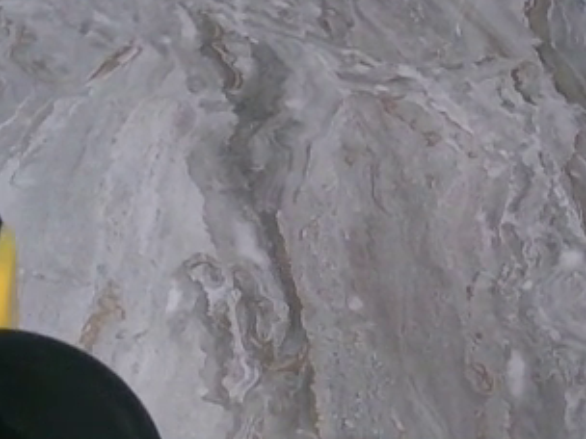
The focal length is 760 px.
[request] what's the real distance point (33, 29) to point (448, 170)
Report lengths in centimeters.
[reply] ~33.2cm
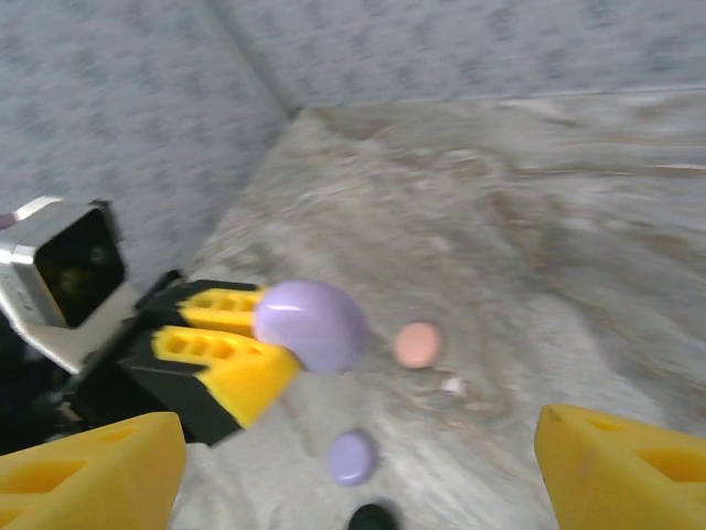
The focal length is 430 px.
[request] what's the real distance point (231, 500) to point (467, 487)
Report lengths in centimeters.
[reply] ~26.1cm
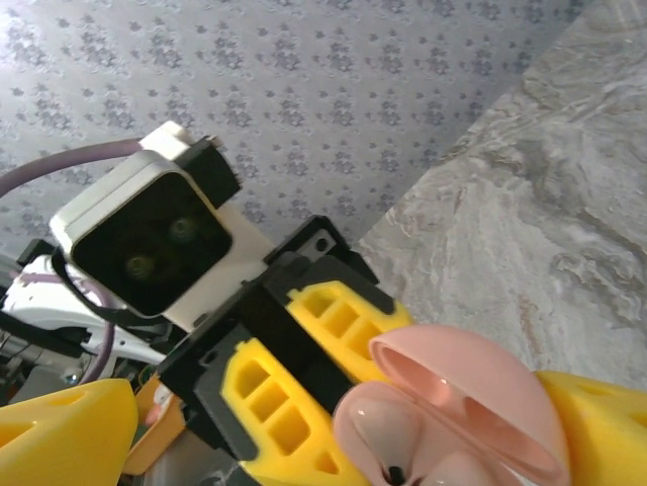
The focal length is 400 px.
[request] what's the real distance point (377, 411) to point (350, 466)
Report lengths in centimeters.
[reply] ~1.7cm
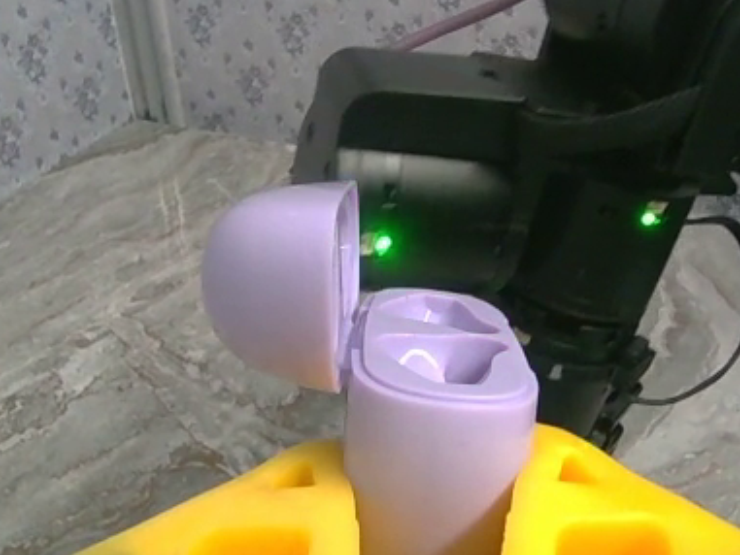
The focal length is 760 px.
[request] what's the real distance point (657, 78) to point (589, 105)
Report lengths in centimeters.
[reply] ~2.2cm
